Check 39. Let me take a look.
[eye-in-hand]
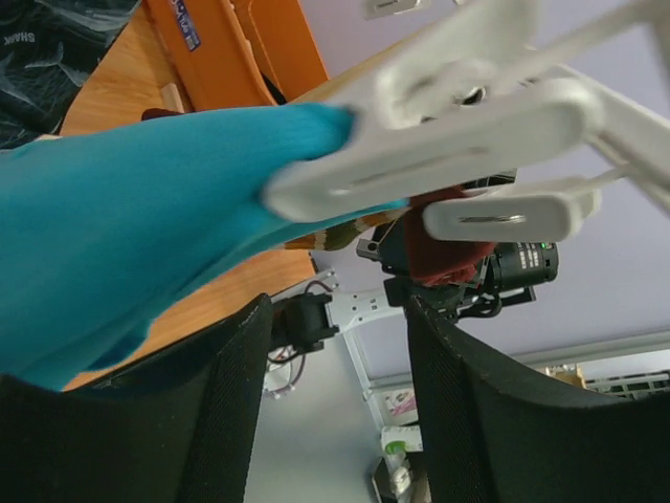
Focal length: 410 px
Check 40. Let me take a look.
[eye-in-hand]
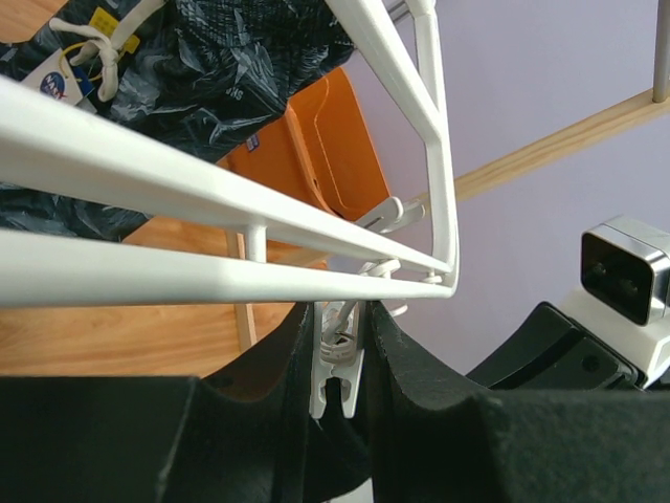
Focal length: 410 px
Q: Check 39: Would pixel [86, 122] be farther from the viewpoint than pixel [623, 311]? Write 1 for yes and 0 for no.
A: 0
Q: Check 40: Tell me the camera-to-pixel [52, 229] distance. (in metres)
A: around 0.384m
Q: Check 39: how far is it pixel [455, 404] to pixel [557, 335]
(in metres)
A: around 0.807m
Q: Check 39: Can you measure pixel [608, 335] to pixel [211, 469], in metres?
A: around 0.853m
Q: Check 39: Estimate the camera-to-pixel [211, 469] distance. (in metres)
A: around 0.083m
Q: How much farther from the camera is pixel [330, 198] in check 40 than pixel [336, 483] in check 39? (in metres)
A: 0.114m
